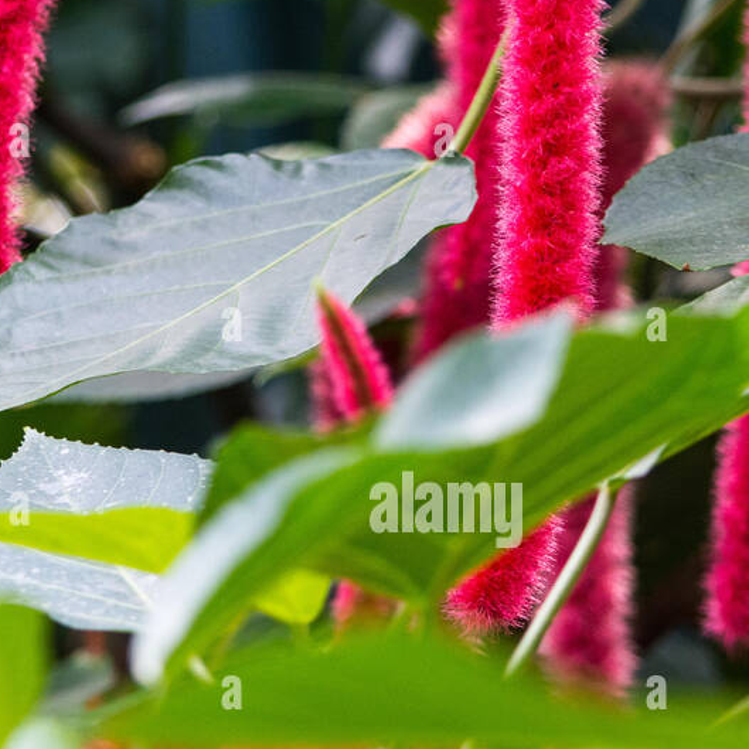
- The dark green leaf at pixel <200, 273> and the plant stem at pixel <564, 579>: which of them is farther from the lens?
- The dark green leaf.
- Could you estimate how far the green leaf at pixel <501, 445> is from the camera?
- Approx. 21.7 in.
- The pink flower tassel at pixel <609, 565> vs the glossy green leaf at pixel <411, 705>, which is nearer the lens?
- The glossy green leaf.
